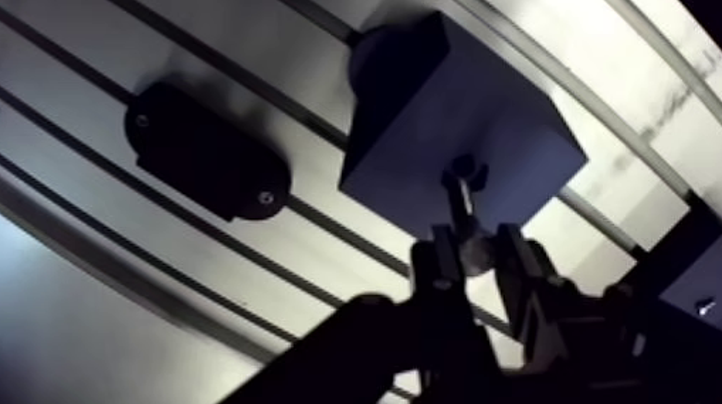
Check whether the distance from the camera to point x=54, y=30 is below 10cm.
no

Compute the depth of point x=549, y=213 in camera coordinates. Answer in a sentence.
It's 30.4cm away.

Please estimate how far point x=54, y=30 lies from point x=600, y=3. Tell me briefly.
Estimated: 29.5cm.

Is point x=4, y=329 or is point x=600, y=3 the farther one from the camera? Answer in a sentence.
Point x=4, y=329, it's more distant.

